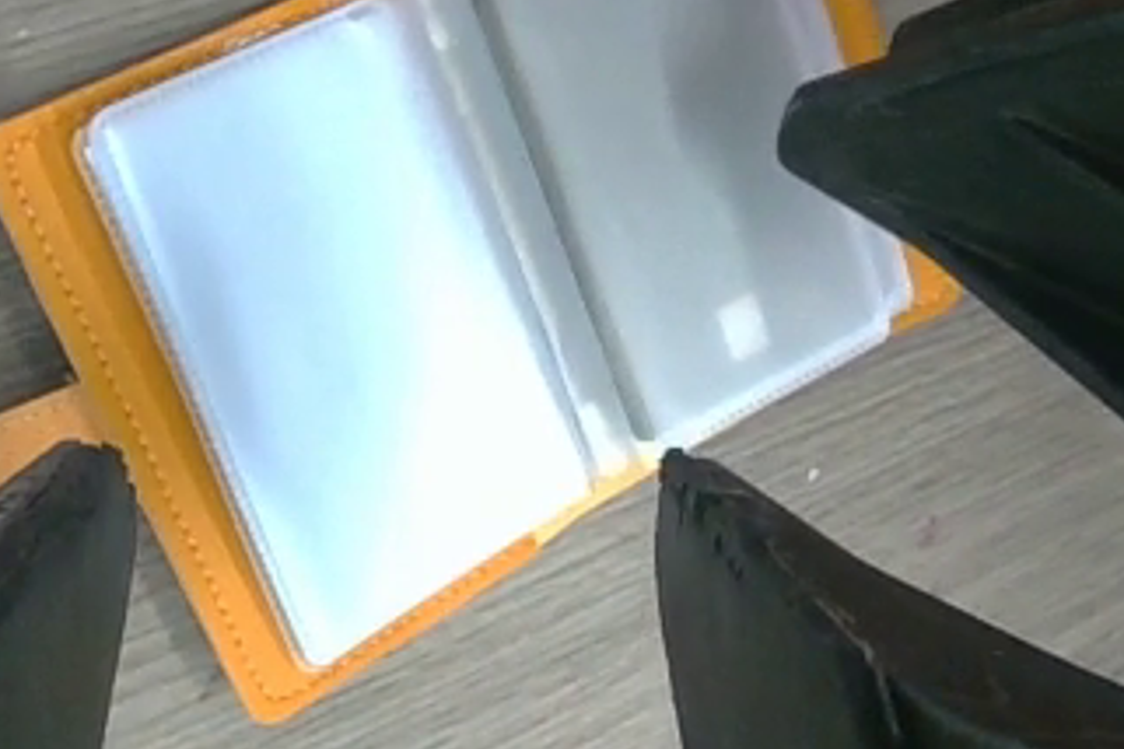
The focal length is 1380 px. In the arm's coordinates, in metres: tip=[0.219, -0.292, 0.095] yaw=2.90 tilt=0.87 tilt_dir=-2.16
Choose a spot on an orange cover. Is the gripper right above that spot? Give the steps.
Orange cover: at (124, 404)
Where the gripper would land: (237, 414)
Gap right in the image ≈ -0.016 m
Gap up in the image ≈ 0.002 m
Image right, in the arm's axes = (cos(yaw), sin(yaw)) = (cos(2.90), sin(2.90)) = (-0.971, 0.239)
Image up, in the arm's axes = (-sin(yaw), cos(yaw)) = (-0.239, -0.971)
Move = gap right × image right + gap up × image up = -0.016 × (-0.971, 0.239) + 0.002 × (-0.239, -0.971) = (0.015, -0.006) m
New position = tip + move = (0.219, -0.292) + (0.015, -0.006) = (0.234, -0.298) m
Length of the move = √(0.015² + (-0.006)²) = 0.016 m
Lined up (within 0.02 m)? 0.016 < 0.02, so yes
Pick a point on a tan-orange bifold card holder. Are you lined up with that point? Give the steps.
Tan-orange bifold card holder: at (435, 243)
Where the gripper would land: (237, 414)
Gap right in the image ≈ 0.034 m
Gap up in the image ≈ 0.025 m
Image right, in the arm's axes = (cos(yaw), sin(yaw)) = (cos(2.90), sin(2.90)) = (-0.971, 0.239)
Image up, in the arm's axes = (-sin(yaw), cos(yaw)) = (-0.239, -0.971)
Move = gap right × image right + gap up × image up = 0.034 × (-0.971, 0.239) + 0.025 × (-0.239, -0.971) = (-0.039, -0.016) m
New position = tip + move = (0.219, -0.292) + (-0.039, -0.016) = (0.180, -0.308) m
Length of the move = √((-0.039)² + (-0.016)²) = 0.042 m
Lined up (within 0.02 m)? 0.042 ≥ 0.02, so no
